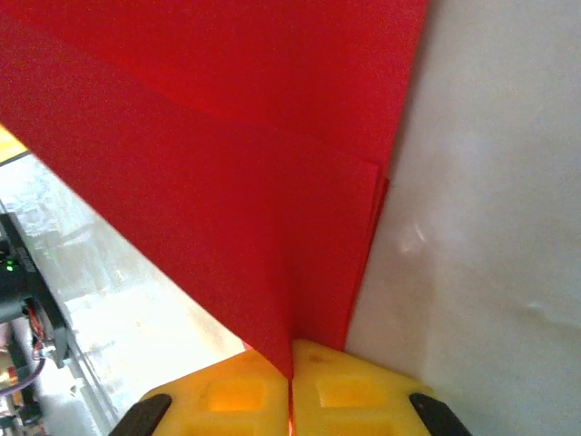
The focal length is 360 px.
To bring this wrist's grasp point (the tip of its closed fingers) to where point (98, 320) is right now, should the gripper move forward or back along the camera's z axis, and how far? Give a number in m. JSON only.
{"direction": "forward", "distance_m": 0.140}

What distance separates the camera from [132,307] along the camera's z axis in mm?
179

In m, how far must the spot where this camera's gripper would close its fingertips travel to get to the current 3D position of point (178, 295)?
0.063

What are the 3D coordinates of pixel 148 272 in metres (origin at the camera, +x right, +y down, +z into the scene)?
(-0.062, 0.022, 0.154)

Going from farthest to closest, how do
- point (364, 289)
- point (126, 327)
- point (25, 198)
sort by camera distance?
point (25, 198) > point (126, 327) > point (364, 289)

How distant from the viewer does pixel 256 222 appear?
0.263ft

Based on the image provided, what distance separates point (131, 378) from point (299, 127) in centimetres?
20.4

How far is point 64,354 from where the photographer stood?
13.60 inches

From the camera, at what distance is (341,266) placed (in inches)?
2.90

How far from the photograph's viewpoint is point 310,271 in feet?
0.253

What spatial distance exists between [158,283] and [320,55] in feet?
0.390

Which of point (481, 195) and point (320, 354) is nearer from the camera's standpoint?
point (481, 195)

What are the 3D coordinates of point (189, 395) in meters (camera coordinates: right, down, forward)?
(-0.018, 0.031, 0.064)

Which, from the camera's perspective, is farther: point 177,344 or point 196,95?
point 177,344

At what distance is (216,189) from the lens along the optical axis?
81 mm

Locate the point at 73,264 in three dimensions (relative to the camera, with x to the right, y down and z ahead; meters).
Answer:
(-0.153, 0.030, 0.248)

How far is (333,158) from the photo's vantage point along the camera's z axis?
0.067m

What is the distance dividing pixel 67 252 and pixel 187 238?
0.217m

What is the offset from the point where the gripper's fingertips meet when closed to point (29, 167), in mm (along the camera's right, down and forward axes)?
(-205, -78, 184)

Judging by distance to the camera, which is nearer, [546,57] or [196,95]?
[546,57]

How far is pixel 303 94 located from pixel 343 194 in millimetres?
21

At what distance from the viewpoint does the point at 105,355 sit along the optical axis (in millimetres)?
243

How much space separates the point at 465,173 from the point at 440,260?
15 millimetres

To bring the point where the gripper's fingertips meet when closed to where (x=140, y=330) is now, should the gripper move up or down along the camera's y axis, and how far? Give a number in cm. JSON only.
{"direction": "down", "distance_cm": 1.9}

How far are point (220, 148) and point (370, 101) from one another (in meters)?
0.036

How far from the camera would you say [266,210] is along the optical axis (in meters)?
0.078

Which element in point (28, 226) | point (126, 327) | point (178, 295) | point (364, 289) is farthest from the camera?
point (28, 226)
